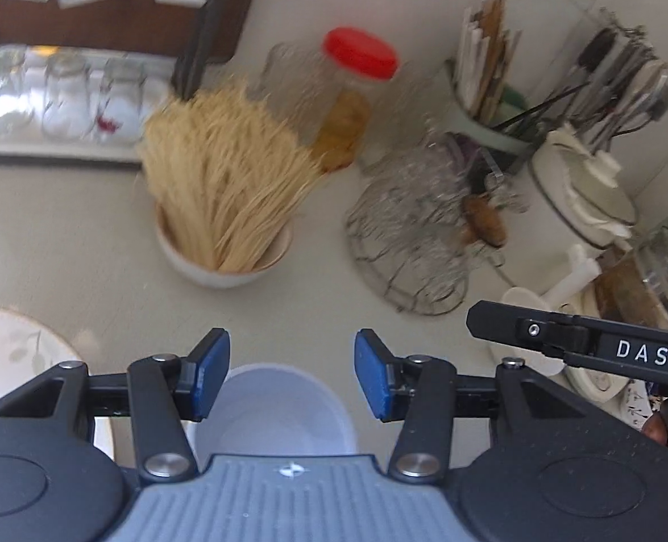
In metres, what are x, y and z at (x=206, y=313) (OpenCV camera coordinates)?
(-0.110, 0.038, 0.355)

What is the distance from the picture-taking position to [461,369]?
44.1 cm

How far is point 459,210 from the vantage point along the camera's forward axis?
0.37 m

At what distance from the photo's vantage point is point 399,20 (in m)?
0.47

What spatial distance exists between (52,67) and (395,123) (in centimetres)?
41.2

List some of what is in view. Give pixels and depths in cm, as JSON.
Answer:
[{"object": "pale blue bowl", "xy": [278, 412], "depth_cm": 32.2}, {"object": "red-lidded jar", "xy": [346, 105], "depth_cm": 46.0}]

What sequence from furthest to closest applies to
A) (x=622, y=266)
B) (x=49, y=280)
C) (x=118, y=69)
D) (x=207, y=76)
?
(x=622, y=266)
(x=207, y=76)
(x=118, y=69)
(x=49, y=280)

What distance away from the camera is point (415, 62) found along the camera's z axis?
51.7 centimetres

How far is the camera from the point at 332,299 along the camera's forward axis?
0.42m

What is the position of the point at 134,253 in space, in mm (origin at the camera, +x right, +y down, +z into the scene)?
(-180, -14, 355)

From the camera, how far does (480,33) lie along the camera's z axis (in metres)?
0.41

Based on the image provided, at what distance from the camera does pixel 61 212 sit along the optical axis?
340mm

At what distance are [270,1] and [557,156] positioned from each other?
39.3 centimetres

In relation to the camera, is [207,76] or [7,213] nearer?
[7,213]

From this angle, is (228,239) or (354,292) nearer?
(228,239)

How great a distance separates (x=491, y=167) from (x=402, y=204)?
142 mm

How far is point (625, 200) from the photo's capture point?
46.8 cm

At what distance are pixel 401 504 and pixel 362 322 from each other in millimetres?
371
